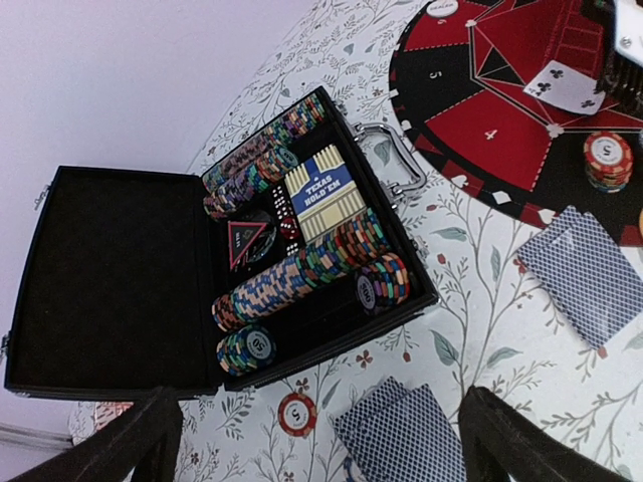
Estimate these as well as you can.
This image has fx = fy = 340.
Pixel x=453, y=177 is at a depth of 29 centimetres.
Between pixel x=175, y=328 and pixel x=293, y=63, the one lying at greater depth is pixel x=293, y=63.
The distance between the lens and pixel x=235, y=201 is 38 centimetres.
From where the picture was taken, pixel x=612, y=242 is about 18 centimetres away.
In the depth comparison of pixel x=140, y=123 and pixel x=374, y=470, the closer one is pixel x=374, y=470.
